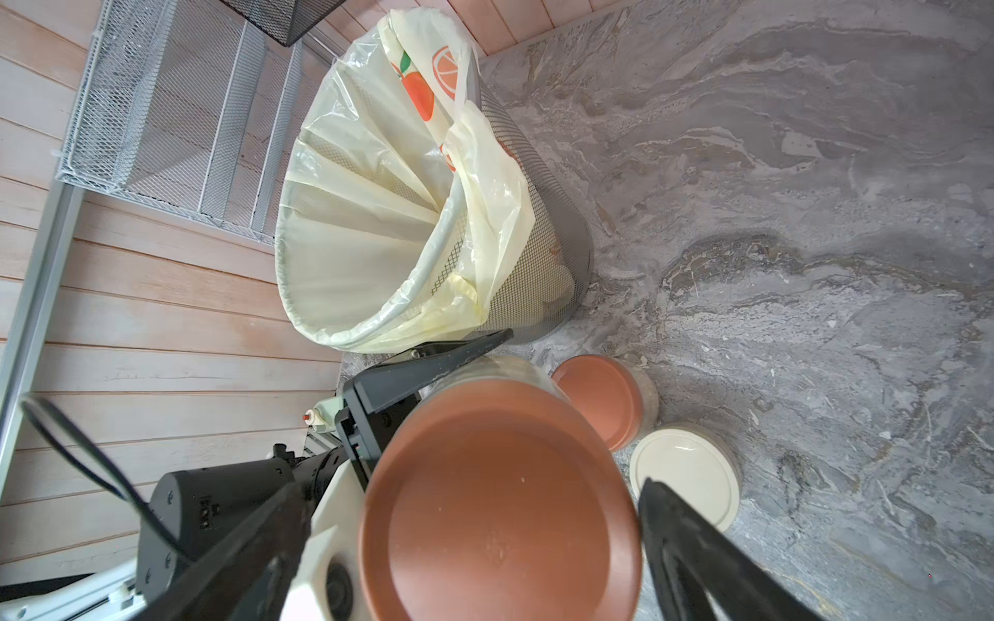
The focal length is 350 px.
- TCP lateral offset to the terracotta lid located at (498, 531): right by 0.005 meters
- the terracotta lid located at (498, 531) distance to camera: 0.091 meters
